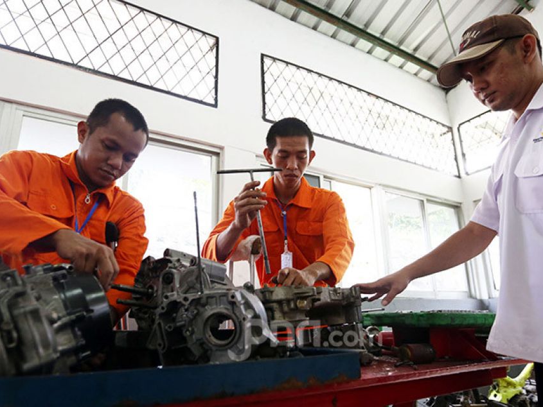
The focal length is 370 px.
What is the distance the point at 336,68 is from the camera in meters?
4.85

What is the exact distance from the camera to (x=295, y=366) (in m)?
0.67

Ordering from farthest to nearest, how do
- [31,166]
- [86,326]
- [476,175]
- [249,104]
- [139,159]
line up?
1. [476,175]
2. [249,104]
3. [139,159]
4. [31,166]
5. [86,326]

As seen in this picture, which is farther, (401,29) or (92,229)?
(401,29)

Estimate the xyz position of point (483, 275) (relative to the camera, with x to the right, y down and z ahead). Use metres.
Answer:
(3.24, 1.10, 5.40)

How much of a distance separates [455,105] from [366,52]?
6.32 ft

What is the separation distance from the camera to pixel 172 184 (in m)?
3.33

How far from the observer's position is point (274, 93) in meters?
4.22

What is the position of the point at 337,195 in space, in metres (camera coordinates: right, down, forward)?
(0.33, -0.04, 1.81)

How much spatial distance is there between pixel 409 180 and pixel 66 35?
14.2 feet

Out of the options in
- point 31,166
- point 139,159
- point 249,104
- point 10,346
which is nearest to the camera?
point 10,346

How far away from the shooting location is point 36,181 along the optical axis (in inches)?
49.3

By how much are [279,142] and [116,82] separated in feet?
7.31

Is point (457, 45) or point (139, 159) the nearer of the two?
point (139, 159)

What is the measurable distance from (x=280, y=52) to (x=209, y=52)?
3.07ft

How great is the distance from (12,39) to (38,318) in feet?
10.7

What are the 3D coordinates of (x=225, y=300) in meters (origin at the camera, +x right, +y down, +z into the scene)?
(-0.09, 0.20, 0.74)

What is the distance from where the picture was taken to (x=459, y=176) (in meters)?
5.82

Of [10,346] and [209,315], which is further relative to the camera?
[209,315]

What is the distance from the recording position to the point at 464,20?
200 inches

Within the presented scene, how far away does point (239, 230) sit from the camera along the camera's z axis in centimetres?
149

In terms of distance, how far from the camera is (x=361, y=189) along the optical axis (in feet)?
15.4
